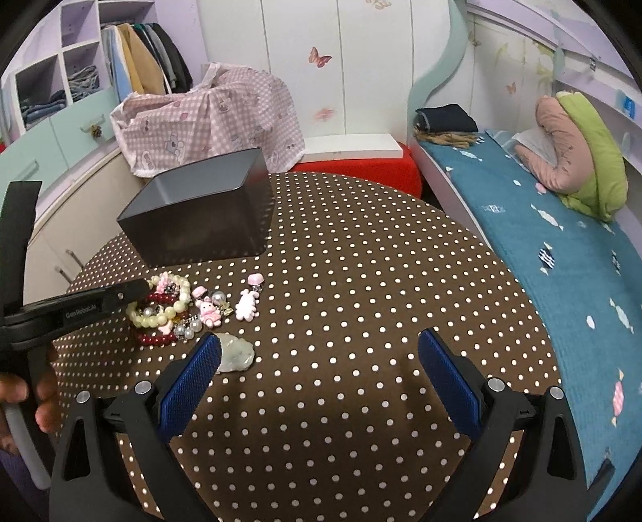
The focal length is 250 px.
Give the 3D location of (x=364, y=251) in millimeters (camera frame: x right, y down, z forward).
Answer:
(40, -13, 207)

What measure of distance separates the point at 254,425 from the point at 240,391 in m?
0.02

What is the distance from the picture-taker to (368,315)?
16.5 centimetres

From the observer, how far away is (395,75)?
3.410 ft

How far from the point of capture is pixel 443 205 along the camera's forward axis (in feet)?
3.07

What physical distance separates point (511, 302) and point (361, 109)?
4.723 ft

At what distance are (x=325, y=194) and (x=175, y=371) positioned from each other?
0.798ft

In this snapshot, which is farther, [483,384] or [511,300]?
[511,300]

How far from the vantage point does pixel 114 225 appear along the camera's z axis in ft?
2.25

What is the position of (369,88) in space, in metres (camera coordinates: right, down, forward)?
(0.300, -1.019, 1.124)

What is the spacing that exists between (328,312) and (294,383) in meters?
0.06

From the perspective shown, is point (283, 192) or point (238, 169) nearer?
point (238, 169)

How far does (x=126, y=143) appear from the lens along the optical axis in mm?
646

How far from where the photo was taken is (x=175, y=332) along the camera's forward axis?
0.539ft

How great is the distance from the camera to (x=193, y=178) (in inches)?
9.87

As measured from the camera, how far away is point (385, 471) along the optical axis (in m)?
0.10

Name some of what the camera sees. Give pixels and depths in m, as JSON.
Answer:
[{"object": "pendant", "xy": [237, 353], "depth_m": 0.148}]

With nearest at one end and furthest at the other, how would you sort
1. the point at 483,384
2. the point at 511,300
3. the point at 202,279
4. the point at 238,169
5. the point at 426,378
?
the point at 483,384 < the point at 426,378 < the point at 511,300 < the point at 202,279 < the point at 238,169
